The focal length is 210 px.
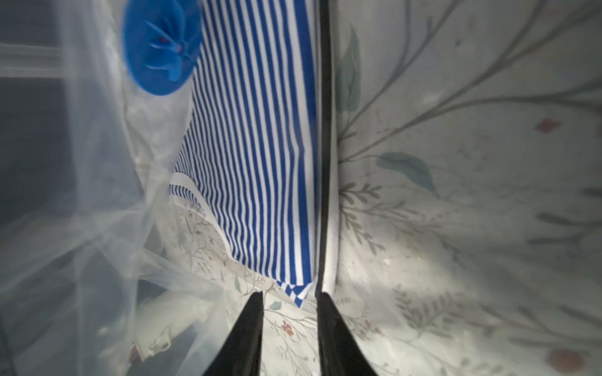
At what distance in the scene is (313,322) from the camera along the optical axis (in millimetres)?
167

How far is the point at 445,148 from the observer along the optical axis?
7.7 cm

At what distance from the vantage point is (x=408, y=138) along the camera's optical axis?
0.084 meters

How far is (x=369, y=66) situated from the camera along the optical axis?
0.288 feet

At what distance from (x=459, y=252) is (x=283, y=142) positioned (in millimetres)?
95

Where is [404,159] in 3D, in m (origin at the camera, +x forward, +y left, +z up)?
(0.088, -0.047, 0.010)

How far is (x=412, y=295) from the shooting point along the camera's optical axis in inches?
4.00

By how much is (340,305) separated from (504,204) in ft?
0.343

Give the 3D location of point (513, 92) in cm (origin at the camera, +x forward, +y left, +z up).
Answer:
(6.2, -6.5, 2.5)

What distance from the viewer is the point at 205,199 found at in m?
0.219

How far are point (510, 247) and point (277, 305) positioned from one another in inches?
7.12

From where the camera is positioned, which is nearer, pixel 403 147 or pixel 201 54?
pixel 403 147

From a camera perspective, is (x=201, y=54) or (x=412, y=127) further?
(x=201, y=54)

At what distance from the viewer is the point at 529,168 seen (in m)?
0.064

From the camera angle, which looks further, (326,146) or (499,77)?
(326,146)

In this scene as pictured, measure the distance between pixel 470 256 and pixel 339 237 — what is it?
0.060 metres

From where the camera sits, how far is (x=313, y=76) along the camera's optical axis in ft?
0.328

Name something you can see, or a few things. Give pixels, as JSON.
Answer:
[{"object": "round blue valve cap", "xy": [159, 45]}]
